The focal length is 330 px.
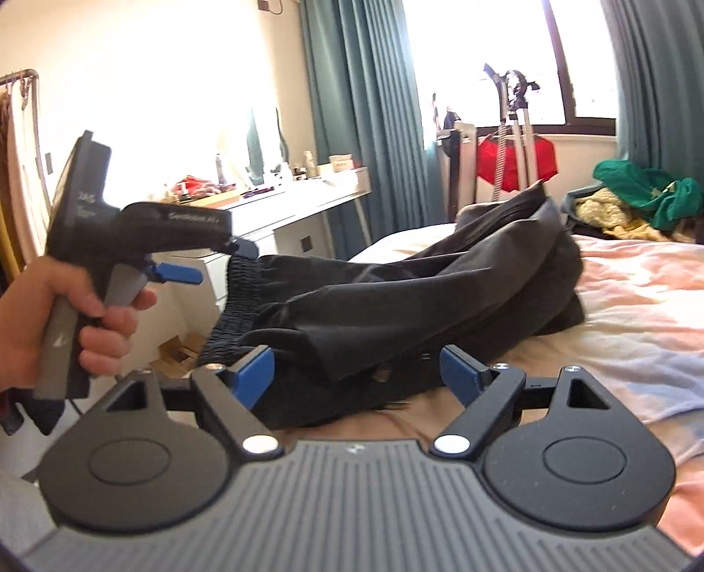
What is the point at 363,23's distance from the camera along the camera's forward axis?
159.9 centimetres

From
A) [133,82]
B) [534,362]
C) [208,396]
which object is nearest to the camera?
[208,396]

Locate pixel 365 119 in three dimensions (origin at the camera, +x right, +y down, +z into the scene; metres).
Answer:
(0.044, -0.954, 1.881)

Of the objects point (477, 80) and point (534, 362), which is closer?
point (534, 362)

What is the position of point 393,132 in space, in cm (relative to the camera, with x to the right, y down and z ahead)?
(20.6, -83.3, 180.8)

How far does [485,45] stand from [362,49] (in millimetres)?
753

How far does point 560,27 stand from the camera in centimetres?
117.5

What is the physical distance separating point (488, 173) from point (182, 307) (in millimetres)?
1526

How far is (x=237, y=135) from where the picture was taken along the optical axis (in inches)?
60.42

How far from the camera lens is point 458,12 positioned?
4.901 feet

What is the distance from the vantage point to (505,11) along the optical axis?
52.32 inches

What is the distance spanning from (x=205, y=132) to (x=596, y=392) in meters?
1.763

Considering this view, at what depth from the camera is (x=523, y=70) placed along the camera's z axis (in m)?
1.462

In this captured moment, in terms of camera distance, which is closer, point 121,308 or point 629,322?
point 121,308

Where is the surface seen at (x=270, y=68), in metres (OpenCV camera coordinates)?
(-0.544, -1.261, 1.684)

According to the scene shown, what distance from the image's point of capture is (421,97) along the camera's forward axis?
5.412 ft

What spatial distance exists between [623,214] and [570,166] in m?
0.468

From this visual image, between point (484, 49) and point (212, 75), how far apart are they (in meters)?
1.572

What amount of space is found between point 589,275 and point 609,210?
3.246 feet

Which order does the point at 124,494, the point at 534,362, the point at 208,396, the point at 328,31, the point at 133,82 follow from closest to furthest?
the point at 124,494
the point at 208,396
the point at 534,362
the point at 133,82
the point at 328,31

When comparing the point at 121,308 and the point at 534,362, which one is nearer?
the point at 121,308

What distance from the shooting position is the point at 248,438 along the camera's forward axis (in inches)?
2.25

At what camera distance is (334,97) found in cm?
189.6
